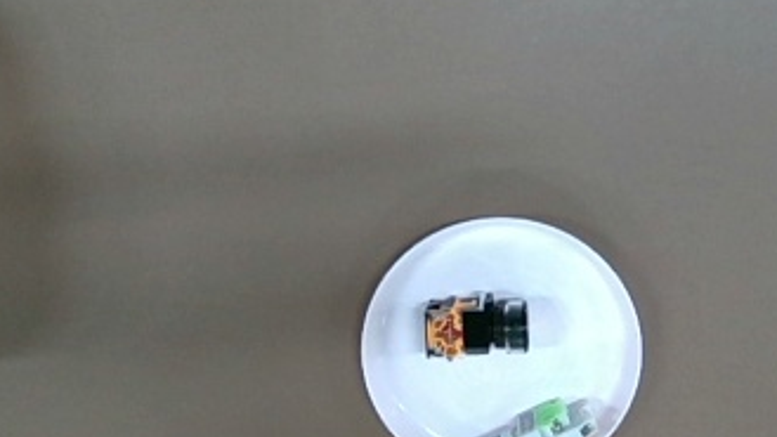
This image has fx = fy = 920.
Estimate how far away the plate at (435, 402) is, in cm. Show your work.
True span: about 18.5 cm
Opposite edges: (362, 351), (641, 351)
Span in the image = 641 - 362 = 279 px
Distance from the camera = focal length * true span / span in the image = 920 * 18.5 / 279 = 61.0 cm
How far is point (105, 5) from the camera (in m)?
0.588
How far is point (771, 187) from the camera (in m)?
0.594
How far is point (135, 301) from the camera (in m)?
0.624
